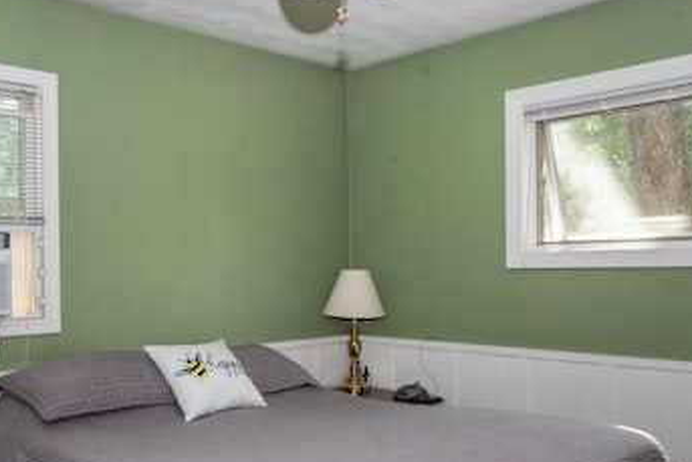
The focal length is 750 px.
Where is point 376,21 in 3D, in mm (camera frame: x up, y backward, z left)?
(1020, -3786, -135)

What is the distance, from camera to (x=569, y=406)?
371 cm

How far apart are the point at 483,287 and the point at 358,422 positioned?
1.48m

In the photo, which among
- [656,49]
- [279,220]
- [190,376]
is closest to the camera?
[190,376]

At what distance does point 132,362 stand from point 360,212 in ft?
6.55

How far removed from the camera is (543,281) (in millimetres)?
3852

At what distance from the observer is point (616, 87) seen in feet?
12.0

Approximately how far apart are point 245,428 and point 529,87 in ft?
7.45

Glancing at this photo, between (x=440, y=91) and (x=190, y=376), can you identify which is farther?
(x=440, y=91)

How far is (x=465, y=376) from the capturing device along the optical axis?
4095mm

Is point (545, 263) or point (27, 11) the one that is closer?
point (27, 11)

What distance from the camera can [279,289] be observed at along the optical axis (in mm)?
4220

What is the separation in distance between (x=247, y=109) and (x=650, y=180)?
2.00m

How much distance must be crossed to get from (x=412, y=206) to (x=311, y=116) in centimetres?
80

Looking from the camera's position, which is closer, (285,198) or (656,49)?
(656,49)

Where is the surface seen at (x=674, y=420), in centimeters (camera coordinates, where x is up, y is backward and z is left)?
(-82, -342, -140)

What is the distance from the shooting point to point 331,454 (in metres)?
2.32

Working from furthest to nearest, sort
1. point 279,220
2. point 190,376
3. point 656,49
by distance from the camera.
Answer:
1. point 279,220
2. point 656,49
3. point 190,376

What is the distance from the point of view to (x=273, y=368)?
11.4ft

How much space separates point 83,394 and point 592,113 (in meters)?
2.67

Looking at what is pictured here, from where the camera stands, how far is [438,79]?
14.0 ft

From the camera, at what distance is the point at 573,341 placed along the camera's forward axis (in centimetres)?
374

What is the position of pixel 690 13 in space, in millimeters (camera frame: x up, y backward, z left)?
(907, -3457, -1426)
